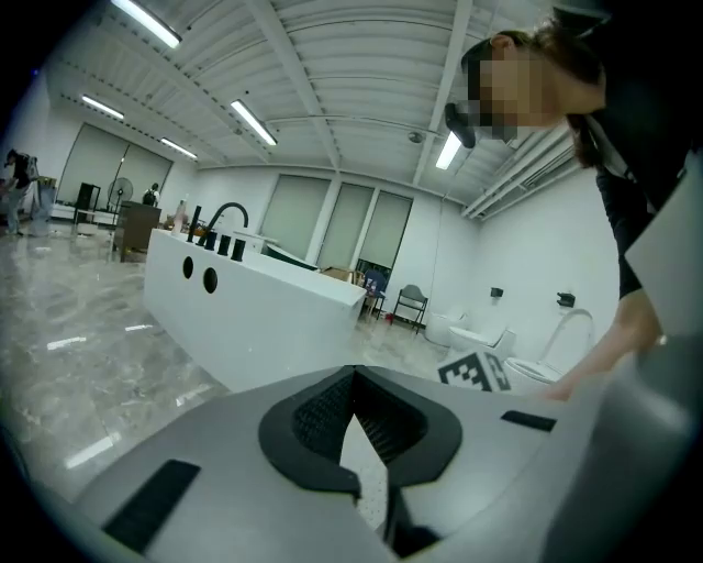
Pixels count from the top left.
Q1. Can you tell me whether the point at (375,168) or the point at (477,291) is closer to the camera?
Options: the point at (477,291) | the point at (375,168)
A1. the point at (477,291)

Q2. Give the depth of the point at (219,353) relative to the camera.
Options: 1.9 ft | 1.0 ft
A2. 1.9 ft

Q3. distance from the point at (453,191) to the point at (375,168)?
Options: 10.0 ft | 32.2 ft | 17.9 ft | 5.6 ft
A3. 5.6 ft

